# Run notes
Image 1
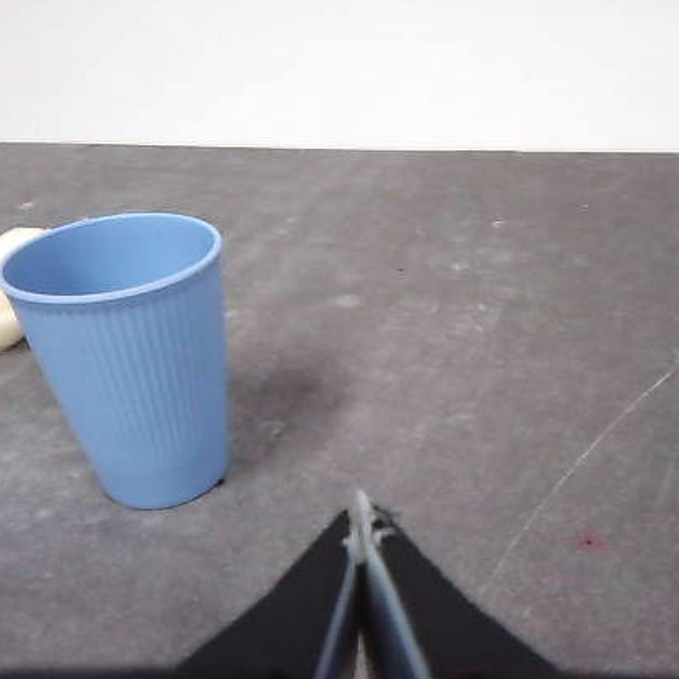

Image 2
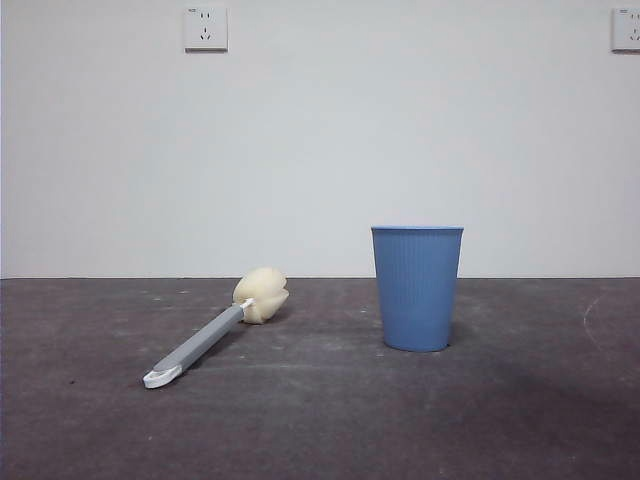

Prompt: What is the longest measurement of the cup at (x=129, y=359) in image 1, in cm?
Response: 12.2

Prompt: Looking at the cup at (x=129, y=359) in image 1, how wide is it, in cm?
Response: 6.9

